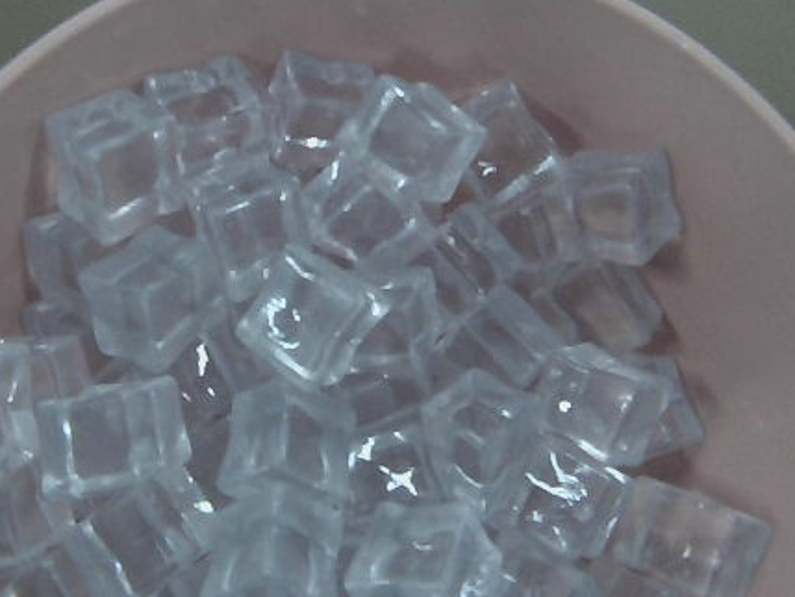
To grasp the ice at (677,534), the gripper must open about 0.023m.
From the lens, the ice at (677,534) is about 0.208m away.
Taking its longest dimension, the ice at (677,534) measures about 0.033m.
